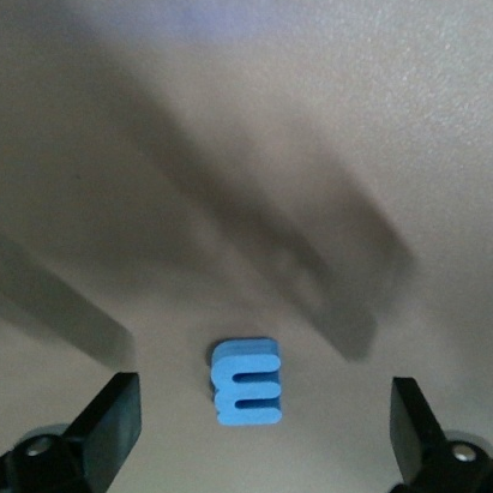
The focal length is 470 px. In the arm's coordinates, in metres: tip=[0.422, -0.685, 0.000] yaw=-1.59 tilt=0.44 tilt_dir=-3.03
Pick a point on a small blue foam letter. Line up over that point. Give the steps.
Small blue foam letter: at (245, 365)
Going straight down, the gripper lands at: (265, 396)
Gap right in the picture ≈ -0.006 m
Gap up in the picture ≈ 0.016 m
Picture right, in the arm's axes = (cos(yaw), sin(yaw)) = (cos(-1.59), sin(-1.59)) = (-0.019, -1.000)
Picture up, in the arm's axes = (-sin(yaw), cos(yaw)) = (1.000, -0.019)
Move = gap right × picture right + gap up × picture up = -0.006 × (-0.019, -1.000) + 0.016 × (1.000, -0.019) = (0.016, 0.006) m
Goal = tip + move = (0.422, -0.685) + (0.016, 0.006) = (0.438, -0.679) m
Length of the move = √(0.016² + 0.006²) = 0.017 m
Lined up already (within 0.02 m)? 0.017 < 0.02, so yes
